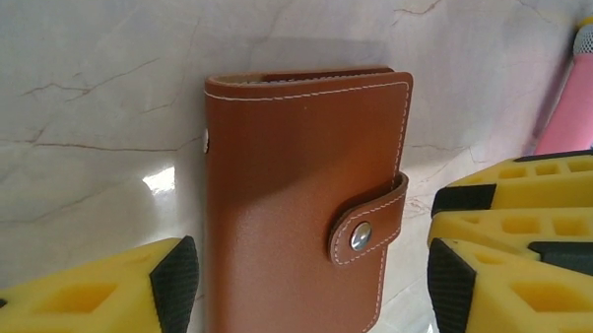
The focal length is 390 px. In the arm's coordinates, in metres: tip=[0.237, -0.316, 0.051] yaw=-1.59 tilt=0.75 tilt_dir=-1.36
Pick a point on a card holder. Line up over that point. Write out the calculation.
Card holder: at (286, 200)
Going straight down, the gripper lands at: (273, 231)
Offset right in the picture ≈ 0.004 m
Offset up in the picture ≈ 0.007 m
Picture right, in the arm's axes = (cos(yaw), sin(yaw)) = (cos(-1.59), sin(-1.59)) = (-0.019, -1.000)
Picture up, in the arm's axes = (-sin(yaw), cos(yaw)) = (1.000, -0.019)
Move = offset right × picture right + offset up × picture up = 0.004 × (-0.019, -1.000) + 0.007 × (1.000, -0.019) = (0.007, -0.004) m
New position = tip + move = (0.237, -0.316) + (0.007, -0.004) = (0.244, -0.320) m
Length of the move = √(0.007² + (-0.004)²) = 0.008 m
Already lined up (within 0.02 m)? 0.008 < 0.02, so yes
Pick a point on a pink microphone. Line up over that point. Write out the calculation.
Pink microphone: at (586, 101)
Going straight down, the gripper lands at: (273, 231)
Offset right in the picture ≈ 0.242 m
Offset up in the picture ≈ -0.007 m, ignoring height (the point only appears above the landing spot because of the viewpoint)
Picture right, in the arm's axes = (cos(yaw), sin(yaw)) = (cos(-1.59), sin(-1.59)) = (-0.019, -1.000)
Picture up, in the arm's axes = (-sin(yaw), cos(yaw)) = (1.000, -0.019)
Move = offset right × picture right + offset up × picture up = 0.242 × (-0.019, -1.000) + (-0.007) × (1.000, -0.019) = (-0.012, -0.242) m
New position = tip + move = (0.237, -0.316) + (-0.012, -0.242) = (0.225, -0.558) m
Length of the move = √((-0.012)² + (-0.242)²) = 0.242 m
Already lined up (within 0.02 m)? 0.242 ≥ 0.02, so no
